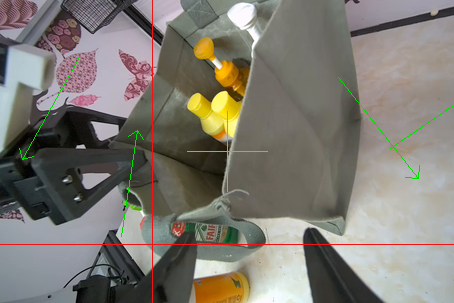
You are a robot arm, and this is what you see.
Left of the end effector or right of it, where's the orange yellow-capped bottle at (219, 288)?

left

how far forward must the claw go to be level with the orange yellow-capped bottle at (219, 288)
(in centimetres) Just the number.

9.2

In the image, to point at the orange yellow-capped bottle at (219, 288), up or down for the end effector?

down

